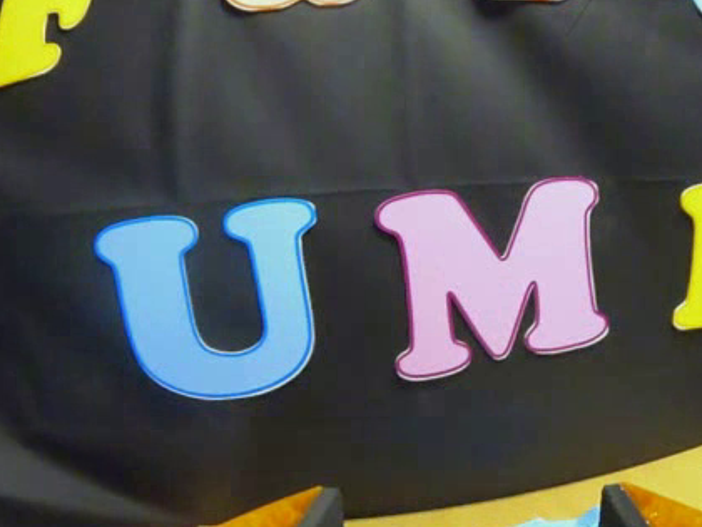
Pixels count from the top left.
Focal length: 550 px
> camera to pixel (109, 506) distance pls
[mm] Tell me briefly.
Close to 824 mm.
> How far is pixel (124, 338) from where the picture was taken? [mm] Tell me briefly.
Roughly 759 mm.
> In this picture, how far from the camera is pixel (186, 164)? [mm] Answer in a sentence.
I'd estimate 737 mm.
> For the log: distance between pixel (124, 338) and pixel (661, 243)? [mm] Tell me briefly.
About 863 mm, straight-line.
